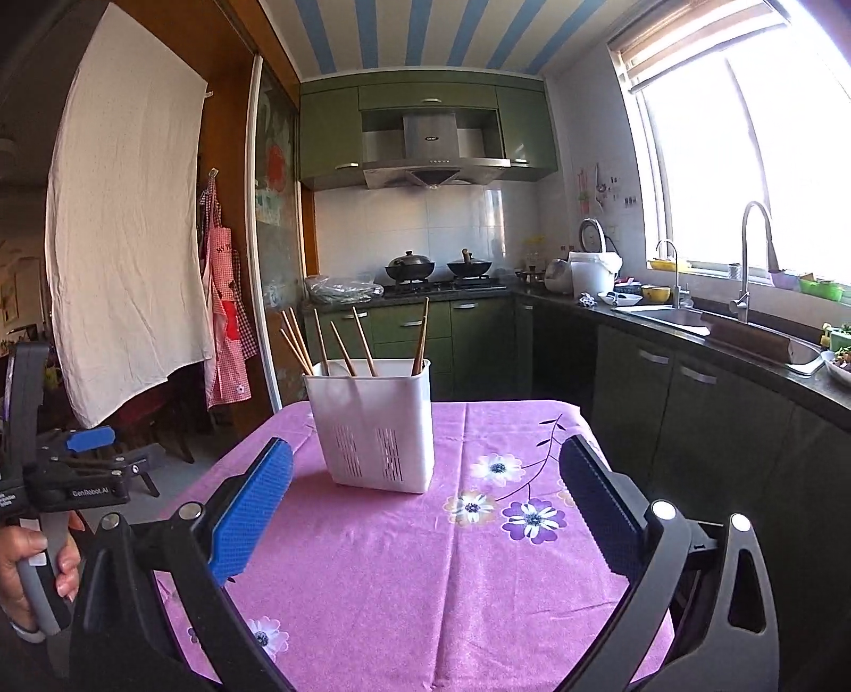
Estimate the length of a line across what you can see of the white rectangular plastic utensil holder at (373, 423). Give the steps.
Real size ≈ 15.9 cm
Edges: (367, 362), (373, 487)
Size in the image = √((373 − 367)² + (487 − 362)²) = 125 px
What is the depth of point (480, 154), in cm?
218.4
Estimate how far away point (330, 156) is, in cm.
177.0
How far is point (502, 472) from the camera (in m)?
0.402
